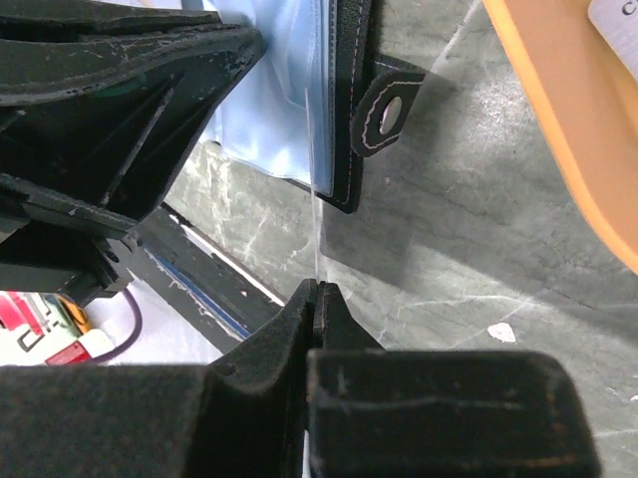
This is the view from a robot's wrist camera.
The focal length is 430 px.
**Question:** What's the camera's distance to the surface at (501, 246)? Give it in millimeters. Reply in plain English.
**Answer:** I'd say 137 millimetres.

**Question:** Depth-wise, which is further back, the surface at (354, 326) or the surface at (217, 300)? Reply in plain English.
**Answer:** Looks like the surface at (217, 300).

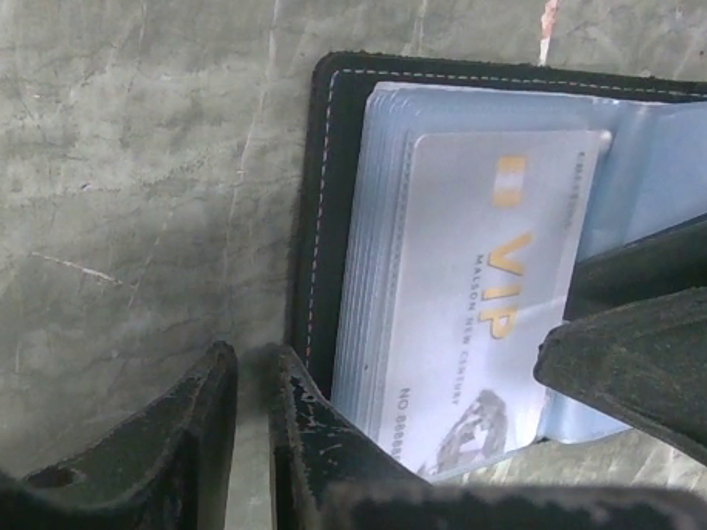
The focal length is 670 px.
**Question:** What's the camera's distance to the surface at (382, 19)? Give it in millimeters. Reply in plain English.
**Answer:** I'd say 141 millimetres.

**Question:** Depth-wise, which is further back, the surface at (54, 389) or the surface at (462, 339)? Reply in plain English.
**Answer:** Looks like the surface at (462, 339).

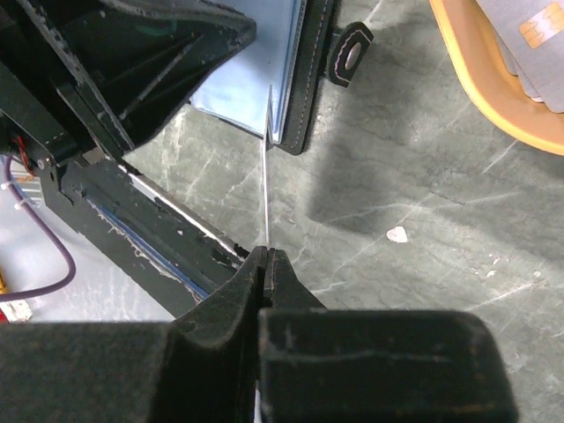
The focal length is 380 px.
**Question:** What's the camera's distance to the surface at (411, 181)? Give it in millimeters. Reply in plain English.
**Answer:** I'd say 172 millimetres.

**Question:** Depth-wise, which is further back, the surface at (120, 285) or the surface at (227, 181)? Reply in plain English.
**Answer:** Looks like the surface at (120, 285).

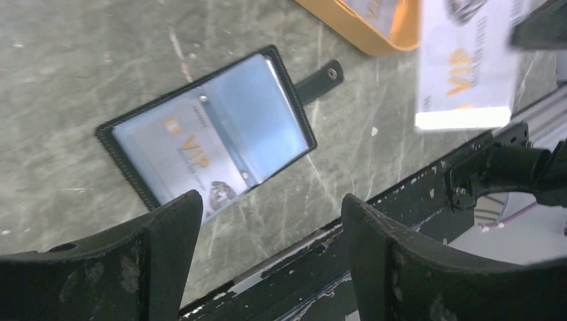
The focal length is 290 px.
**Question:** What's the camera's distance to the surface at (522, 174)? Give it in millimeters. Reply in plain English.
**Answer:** I'd say 367 millimetres.

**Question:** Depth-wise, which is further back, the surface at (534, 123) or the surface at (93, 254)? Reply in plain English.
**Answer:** Looks like the surface at (534, 123).

